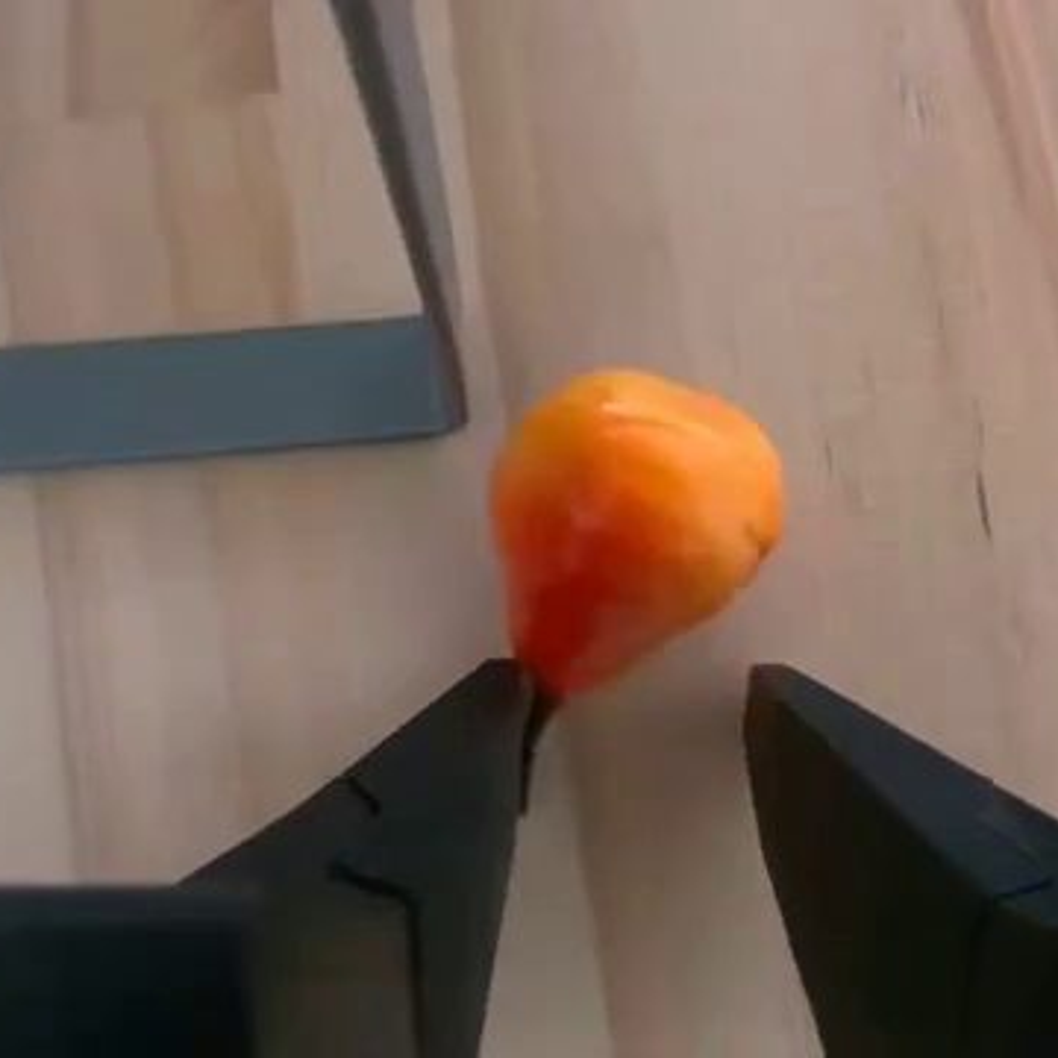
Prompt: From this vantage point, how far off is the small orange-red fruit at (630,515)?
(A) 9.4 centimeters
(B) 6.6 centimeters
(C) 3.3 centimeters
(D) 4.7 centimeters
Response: (A)

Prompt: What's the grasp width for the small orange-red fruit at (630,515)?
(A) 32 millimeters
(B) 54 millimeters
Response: (A)

